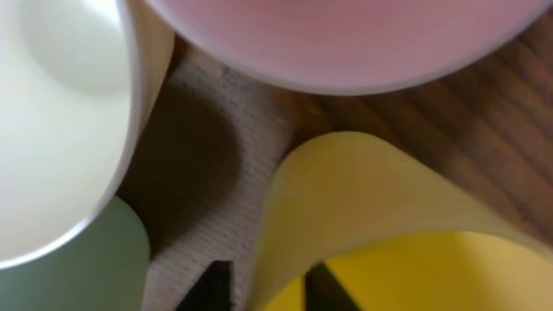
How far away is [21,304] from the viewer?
88 millimetres

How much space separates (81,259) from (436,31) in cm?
10.7

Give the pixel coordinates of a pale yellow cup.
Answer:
(355, 193)

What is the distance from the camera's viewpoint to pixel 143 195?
16.1cm

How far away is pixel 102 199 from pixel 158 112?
0.08 meters

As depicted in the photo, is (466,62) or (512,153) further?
(512,153)

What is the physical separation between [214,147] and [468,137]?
0.323 feet

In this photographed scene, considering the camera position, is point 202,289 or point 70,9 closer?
point 202,289

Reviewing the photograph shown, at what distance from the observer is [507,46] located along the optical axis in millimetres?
148

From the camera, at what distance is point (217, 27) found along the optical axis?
2.44 inches

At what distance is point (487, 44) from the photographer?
0.211 ft

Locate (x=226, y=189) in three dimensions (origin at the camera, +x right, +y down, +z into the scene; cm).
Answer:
(-2.0, 1.4, 16.2)

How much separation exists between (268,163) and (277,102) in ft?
0.08

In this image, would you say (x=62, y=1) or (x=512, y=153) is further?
(x=512, y=153)

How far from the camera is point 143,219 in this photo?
165 millimetres

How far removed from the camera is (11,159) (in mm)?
98

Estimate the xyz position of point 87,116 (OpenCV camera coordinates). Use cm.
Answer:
(-6.2, -1.3, 12.9)

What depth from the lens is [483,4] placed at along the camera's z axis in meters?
0.07
